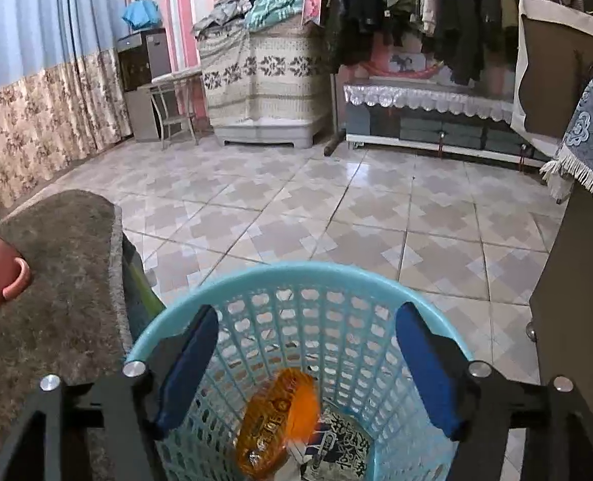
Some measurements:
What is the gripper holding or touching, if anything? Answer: It isn't holding anything.
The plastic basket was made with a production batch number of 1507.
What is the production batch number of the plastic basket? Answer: The basket's production batch number is 1507.
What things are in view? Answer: In view are a plastic basket with wrappers in it, a brown cloth-covered surface, curtains, hanging clothes, a small table, furniture and a tiled floor.
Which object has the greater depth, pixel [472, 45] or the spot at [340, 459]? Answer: Pixel [472, 45].
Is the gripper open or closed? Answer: It is open.
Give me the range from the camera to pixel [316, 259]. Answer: About 105.9 cm.
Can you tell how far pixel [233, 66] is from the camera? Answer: About 172.5 cm.
